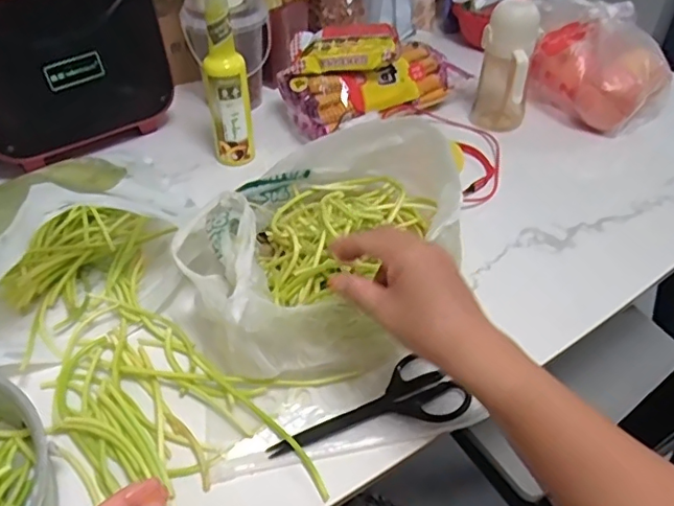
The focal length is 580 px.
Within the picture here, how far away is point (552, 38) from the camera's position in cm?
84.5

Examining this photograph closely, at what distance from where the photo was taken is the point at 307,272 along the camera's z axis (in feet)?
1.742

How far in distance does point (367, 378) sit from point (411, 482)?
72.3 centimetres

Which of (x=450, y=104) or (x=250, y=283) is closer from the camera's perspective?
(x=250, y=283)

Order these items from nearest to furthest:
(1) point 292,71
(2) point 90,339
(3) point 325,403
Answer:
1. (3) point 325,403
2. (2) point 90,339
3. (1) point 292,71

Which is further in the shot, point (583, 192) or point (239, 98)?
point (583, 192)

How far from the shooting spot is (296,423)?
0.485m

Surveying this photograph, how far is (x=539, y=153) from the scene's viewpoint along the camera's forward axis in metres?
0.847

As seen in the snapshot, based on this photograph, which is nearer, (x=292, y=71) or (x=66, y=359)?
(x=66, y=359)

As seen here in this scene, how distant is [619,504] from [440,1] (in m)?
0.975

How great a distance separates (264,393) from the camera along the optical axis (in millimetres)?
511

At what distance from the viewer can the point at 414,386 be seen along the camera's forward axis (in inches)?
20.19

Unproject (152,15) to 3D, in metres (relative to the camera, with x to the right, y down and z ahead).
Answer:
(-0.239, -0.308, 0.758)

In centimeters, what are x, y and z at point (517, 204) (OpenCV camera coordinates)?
(26.9, -7.2, 87.2)

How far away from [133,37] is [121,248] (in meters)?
0.314

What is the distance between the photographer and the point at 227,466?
0.456 metres

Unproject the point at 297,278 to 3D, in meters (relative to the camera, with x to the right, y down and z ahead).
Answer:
(-0.037, 0.024, 0.538)

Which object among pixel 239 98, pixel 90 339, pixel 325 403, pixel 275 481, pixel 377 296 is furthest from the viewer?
pixel 239 98

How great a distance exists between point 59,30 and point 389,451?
626 mm

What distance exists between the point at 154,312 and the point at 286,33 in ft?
1.841

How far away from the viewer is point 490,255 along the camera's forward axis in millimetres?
912

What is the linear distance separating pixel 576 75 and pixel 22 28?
2.347ft

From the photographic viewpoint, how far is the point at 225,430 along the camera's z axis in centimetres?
48.6
